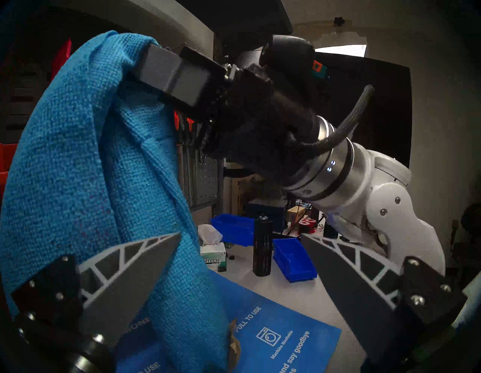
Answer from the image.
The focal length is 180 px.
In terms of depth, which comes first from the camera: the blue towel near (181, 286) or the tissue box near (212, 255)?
blue towel

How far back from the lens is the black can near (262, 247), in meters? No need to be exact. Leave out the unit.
0.60

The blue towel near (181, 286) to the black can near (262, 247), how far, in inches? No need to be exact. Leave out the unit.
21

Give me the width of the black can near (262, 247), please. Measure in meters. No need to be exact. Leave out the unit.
0.07

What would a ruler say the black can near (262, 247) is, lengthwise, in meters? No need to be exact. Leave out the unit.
0.22

